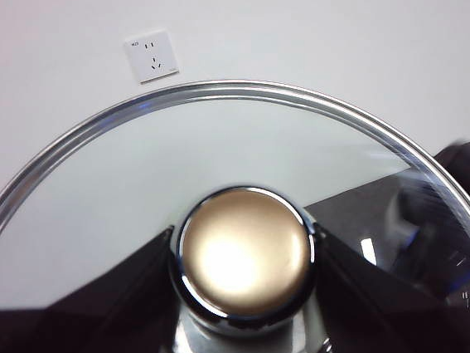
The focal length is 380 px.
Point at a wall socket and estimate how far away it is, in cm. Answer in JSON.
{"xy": [152, 56], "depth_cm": 69.2}
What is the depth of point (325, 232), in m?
0.121
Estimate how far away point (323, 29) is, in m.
0.870
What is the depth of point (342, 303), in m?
0.096
